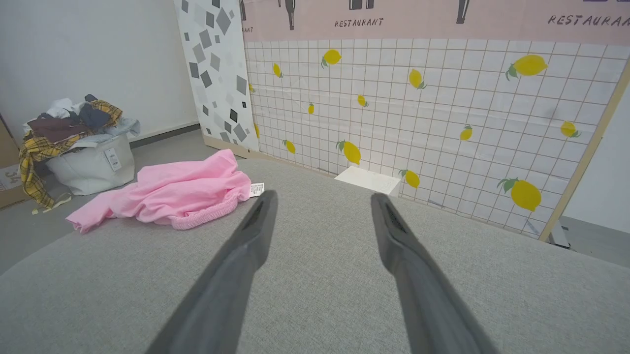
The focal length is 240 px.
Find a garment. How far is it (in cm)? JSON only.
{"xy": [172, 194], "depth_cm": 35.4}
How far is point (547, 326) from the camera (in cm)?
21.5
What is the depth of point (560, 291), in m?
0.25
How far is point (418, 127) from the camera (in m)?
0.82
